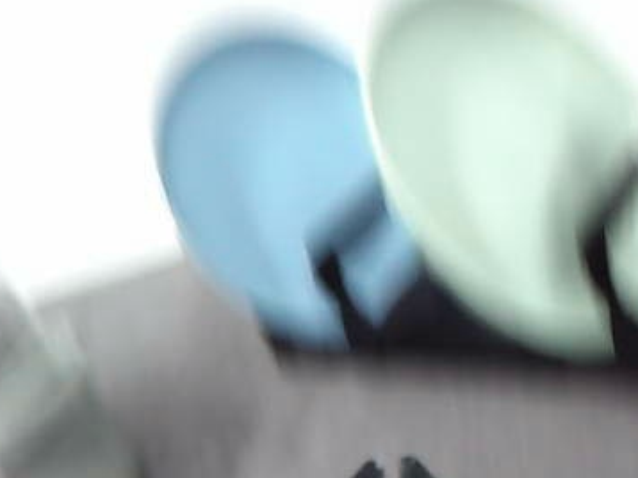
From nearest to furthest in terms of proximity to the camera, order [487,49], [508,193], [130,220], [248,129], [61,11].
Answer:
[508,193] → [487,49] → [248,129] → [61,11] → [130,220]

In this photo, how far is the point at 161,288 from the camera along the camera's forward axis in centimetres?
75.3

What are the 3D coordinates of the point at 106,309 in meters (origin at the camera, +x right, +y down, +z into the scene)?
(-0.198, 0.066, 0.770)

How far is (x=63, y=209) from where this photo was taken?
2.980 ft

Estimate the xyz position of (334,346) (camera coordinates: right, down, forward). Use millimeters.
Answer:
(9, 68, 502)

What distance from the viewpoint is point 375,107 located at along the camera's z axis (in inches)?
14.54

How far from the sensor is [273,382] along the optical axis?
0.51 meters

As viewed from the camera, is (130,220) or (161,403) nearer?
(161,403)

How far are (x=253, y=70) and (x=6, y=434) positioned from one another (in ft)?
0.95

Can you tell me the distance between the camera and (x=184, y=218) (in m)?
0.47

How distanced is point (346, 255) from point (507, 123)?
14.0 cm

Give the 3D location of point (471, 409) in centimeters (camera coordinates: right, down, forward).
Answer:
(7.6, 8.5, 39.5)

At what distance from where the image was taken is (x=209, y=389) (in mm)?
537

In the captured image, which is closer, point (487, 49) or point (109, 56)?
point (487, 49)

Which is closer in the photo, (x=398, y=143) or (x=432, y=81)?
(x=398, y=143)

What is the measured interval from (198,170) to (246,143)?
0.04m

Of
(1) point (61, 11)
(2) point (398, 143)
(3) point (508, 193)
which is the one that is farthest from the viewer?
(1) point (61, 11)

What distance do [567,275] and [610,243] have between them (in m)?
0.03

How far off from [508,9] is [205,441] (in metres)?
0.30

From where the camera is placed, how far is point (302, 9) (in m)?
0.73

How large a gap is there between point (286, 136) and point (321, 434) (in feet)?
0.68

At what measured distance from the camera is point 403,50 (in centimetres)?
40.0

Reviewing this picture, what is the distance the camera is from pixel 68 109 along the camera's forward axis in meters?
0.84
